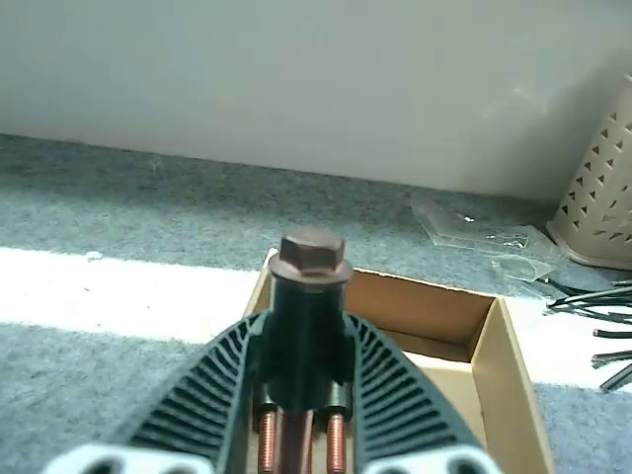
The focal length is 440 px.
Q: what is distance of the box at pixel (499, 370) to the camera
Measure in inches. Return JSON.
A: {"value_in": 10}
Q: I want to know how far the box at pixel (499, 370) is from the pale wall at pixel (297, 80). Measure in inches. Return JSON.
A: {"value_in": 12}
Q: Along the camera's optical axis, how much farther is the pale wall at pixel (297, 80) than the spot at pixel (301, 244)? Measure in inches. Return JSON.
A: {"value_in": 13}
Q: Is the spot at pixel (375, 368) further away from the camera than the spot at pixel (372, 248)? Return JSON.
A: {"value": false}
